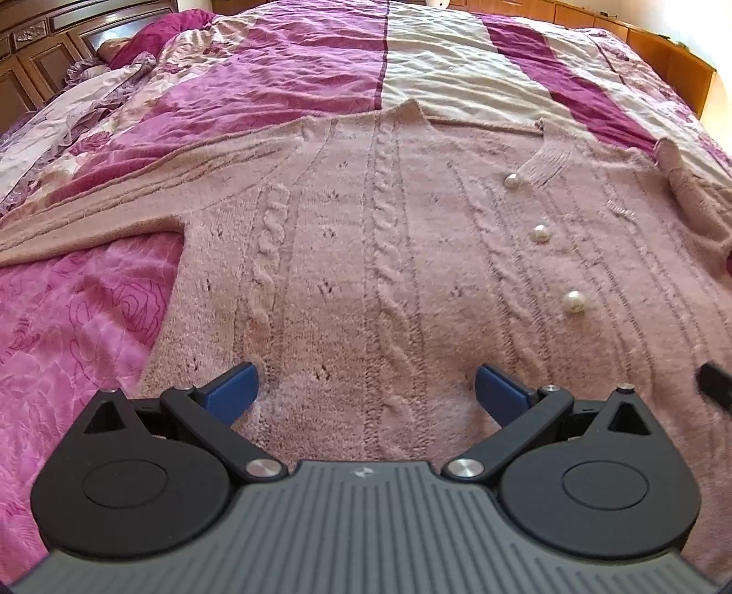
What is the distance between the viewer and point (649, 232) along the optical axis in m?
0.225

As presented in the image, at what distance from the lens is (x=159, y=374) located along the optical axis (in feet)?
0.490

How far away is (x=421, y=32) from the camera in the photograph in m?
0.716

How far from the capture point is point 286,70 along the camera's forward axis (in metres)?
0.533

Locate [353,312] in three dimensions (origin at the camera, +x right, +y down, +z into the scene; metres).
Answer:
(-0.006, 0.013, 0.181)

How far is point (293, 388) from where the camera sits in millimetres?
155

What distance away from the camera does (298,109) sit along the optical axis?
40.5cm

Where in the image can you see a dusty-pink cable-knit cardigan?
(389, 238)

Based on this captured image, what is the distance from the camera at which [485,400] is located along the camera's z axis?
12.7 cm

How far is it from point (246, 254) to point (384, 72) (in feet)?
1.518

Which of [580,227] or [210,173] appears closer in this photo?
[580,227]

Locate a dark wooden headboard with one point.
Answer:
(36,55)

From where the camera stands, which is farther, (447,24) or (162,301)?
(447,24)

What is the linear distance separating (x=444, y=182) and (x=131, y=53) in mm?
1136

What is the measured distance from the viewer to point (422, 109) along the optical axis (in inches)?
14.01

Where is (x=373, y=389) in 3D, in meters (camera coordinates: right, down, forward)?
(0.004, 0.048, 0.154)

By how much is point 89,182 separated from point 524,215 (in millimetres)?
478

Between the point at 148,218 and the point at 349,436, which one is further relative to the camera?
the point at 148,218

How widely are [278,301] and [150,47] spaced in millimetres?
1112
